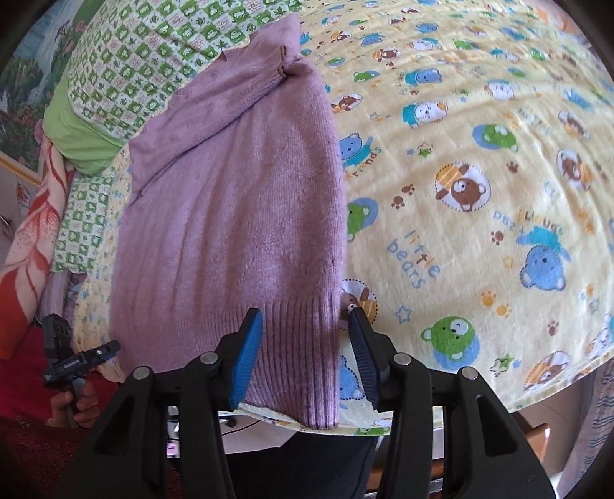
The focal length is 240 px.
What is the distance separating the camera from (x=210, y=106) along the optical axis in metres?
0.33

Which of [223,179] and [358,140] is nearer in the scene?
[358,140]

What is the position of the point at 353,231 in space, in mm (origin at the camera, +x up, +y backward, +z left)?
(13, -138, -29)

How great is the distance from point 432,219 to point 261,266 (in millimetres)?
112

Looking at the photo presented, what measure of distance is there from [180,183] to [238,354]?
309 mm

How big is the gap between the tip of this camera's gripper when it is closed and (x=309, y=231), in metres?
0.06

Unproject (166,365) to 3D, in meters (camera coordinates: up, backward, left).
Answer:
(-0.120, -0.203, 0.149)

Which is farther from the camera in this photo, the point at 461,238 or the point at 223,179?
the point at 223,179

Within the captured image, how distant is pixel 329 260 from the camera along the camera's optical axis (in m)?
0.13

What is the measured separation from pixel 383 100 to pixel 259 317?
17.9cm

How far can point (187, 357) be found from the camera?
0.18 metres

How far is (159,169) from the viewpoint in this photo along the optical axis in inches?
14.25

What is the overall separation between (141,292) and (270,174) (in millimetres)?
244

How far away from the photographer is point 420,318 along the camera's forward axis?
4.13 inches

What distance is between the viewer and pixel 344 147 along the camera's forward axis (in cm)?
15.6

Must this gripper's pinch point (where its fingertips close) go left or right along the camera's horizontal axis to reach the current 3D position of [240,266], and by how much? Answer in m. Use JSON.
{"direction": "left", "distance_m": 0.049}

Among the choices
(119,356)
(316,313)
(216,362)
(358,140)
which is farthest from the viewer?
(119,356)

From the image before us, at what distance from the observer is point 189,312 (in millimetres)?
201

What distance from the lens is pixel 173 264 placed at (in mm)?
245

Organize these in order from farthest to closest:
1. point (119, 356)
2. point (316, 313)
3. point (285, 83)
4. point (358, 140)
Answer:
1. point (119, 356)
2. point (285, 83)
3. point (358, 140)
4. point (316, 313)

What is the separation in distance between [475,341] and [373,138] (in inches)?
5.50

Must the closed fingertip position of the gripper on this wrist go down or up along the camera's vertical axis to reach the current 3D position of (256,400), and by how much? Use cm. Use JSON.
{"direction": "down", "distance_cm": 6.3}

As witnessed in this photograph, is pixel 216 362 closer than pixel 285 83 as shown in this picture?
Yes

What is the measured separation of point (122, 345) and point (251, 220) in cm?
32.9

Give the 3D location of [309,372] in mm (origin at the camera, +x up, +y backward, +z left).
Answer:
(-66, -121, -3)

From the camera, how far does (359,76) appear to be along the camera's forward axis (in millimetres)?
176

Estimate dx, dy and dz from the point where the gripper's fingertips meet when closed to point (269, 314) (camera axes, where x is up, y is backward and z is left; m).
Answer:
(-0.001, -0.014, 0.023)
